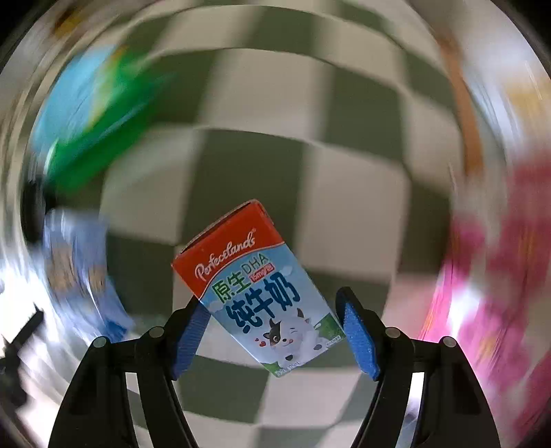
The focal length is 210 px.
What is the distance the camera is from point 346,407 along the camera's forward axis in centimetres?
14.4

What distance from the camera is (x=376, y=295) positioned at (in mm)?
138

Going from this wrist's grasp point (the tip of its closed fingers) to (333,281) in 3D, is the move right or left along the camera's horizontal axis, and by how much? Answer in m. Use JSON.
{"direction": "right", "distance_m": 0.038}

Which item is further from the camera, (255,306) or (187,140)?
(187,140)

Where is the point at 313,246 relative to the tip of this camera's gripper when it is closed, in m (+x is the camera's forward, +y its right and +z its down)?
(0.004, 0.024, -0.029)

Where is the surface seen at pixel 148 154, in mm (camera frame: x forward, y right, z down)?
(126, -91, -58)

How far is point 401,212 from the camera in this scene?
13.5 centimetres

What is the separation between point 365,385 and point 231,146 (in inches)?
8.77

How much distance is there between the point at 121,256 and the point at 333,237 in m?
0.155

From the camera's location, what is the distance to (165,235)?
0.130 m

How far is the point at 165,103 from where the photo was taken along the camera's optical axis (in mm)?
123

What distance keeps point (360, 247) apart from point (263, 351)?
0.090 m

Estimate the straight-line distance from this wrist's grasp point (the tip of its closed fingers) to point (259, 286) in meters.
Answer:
0.040

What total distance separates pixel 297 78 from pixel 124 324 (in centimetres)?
23.7

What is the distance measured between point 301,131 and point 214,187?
6.9 cm

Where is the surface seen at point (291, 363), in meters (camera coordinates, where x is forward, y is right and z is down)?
(0.101, 0.009, 0.071)

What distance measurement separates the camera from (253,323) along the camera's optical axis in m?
0.095

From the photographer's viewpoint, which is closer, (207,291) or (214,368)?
(207,291)

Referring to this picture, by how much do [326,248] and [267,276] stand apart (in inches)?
2.22

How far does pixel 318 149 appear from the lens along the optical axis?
130 millimetres

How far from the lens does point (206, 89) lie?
124 millimetres

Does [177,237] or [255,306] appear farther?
[177,237]

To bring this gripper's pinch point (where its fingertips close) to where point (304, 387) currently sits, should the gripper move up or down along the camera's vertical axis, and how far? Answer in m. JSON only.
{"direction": "down", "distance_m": 0.089}

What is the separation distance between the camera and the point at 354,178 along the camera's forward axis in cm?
13.2

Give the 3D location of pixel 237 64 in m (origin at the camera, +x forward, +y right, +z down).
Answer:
(0.123, -0.029, -0.131)
